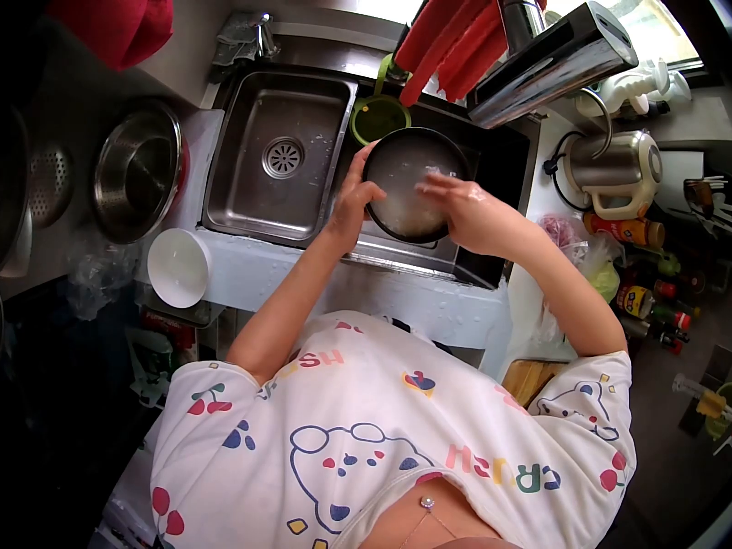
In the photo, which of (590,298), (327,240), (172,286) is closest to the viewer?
(590,298)

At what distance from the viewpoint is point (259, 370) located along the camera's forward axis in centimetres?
34.0

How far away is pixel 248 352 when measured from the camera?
12.89 inches

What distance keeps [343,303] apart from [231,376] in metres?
0.29

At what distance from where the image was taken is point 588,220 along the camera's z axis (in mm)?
529

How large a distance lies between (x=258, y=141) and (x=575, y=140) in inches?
29.25

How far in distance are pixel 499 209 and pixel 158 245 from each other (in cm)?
55.0

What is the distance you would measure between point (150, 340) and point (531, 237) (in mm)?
1041

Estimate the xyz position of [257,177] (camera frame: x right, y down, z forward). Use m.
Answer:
(-0.243, -0.214, 0.569)

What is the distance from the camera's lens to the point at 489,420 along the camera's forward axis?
22.9cm

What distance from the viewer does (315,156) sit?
56.2 centimetres

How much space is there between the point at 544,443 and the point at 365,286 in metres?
0.40

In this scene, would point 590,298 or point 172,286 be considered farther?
point 172,286

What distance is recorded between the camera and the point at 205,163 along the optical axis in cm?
44.6

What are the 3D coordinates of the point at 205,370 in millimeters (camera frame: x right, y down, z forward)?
(-183, 108, 268)

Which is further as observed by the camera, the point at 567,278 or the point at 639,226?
the point at 639,226

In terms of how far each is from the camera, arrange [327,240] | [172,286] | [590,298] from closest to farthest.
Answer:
[590,298] → [327,240] → [172,286]

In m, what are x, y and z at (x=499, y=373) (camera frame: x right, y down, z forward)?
(0.329, 0.249, 0.615)

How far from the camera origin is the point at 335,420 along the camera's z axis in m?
0.22

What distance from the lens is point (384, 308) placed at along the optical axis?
0.54 m

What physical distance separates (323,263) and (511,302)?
438 mm

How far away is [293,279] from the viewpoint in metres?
0.35
